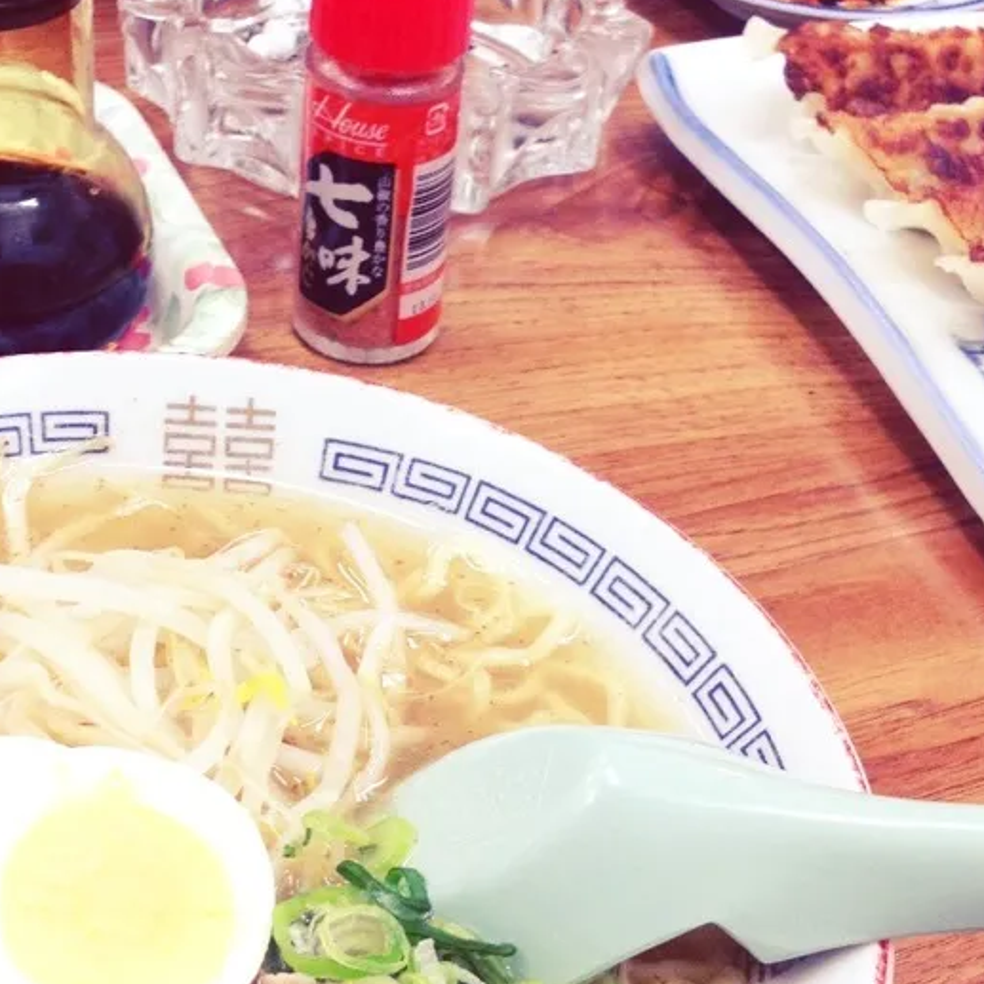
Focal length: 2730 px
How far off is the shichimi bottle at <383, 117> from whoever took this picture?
0.464 m

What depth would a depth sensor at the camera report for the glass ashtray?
0.578 m

